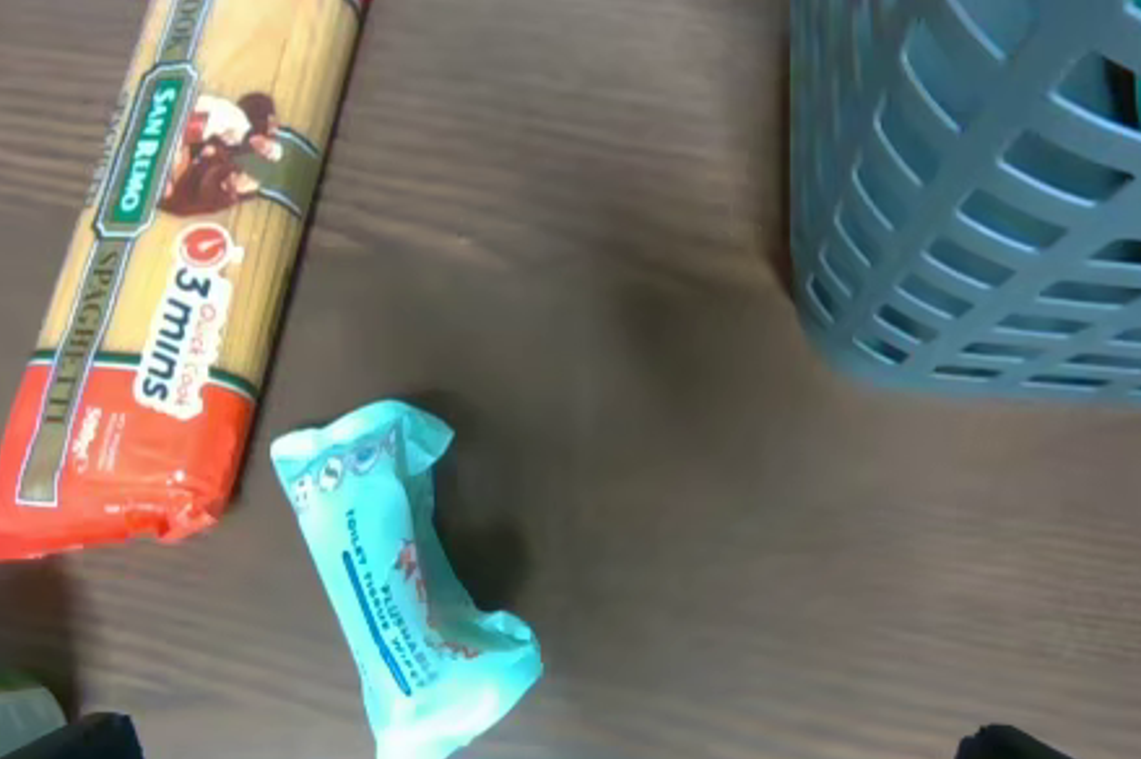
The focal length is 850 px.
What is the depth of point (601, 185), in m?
0.35
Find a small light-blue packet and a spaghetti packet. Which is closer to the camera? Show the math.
Small light-blue packet: at (401, 583), depth ≈ 25.2 cm
Spaghetti packet: at (167, 258), depth ≈ 31.1 cm
Depths: 25.2 < 31.1
Answer: small light-blue packet
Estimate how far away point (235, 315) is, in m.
0.31
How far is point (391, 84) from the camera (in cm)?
36.8
